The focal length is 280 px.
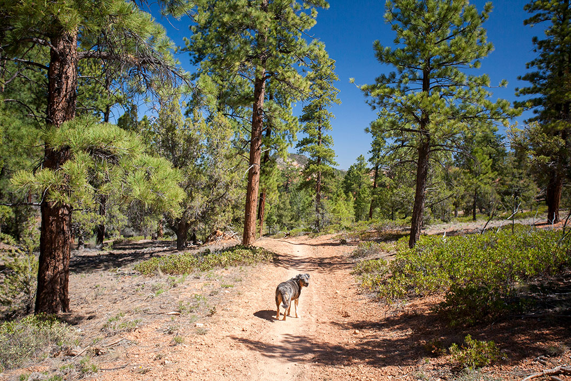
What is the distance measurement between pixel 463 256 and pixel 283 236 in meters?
18.9

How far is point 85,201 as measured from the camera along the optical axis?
14.3 feet

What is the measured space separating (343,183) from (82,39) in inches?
1933

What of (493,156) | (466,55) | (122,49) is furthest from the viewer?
(493,156)

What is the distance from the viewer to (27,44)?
17.1ft

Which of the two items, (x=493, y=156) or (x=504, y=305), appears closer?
(x=504, y=305)

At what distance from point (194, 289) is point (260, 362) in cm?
326

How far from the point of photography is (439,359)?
11.7 ft

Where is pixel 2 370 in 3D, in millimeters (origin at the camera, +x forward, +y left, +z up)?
(3443, 3517, -2240)

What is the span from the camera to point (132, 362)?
3.64m

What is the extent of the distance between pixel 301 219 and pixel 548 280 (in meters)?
42.2

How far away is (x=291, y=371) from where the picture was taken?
3.89 metres

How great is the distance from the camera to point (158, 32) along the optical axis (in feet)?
17.9

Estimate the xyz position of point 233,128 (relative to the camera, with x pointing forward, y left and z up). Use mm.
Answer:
(13859, 2608, 3112)

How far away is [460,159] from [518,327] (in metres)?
7.62

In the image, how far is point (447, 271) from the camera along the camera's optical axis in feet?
17.9

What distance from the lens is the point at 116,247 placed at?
1989 cm

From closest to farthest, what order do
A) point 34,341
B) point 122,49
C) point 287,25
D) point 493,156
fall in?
point 34,341
point 122,49
point 287,25
point 493,156

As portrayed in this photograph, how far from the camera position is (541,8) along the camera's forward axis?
13.0m

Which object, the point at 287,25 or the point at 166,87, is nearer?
the point at 166,87

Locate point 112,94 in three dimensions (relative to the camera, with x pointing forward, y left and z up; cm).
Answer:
(567, 354, 197)

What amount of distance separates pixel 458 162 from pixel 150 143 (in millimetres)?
13028

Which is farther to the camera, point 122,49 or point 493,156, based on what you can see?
point 493,156
